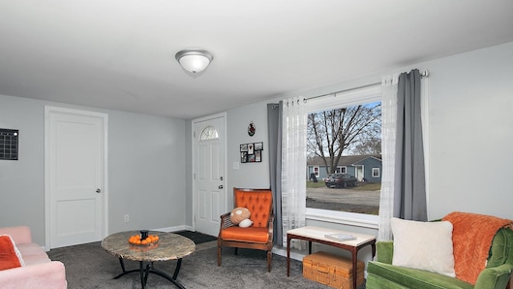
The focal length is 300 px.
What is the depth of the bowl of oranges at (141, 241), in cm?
291.8
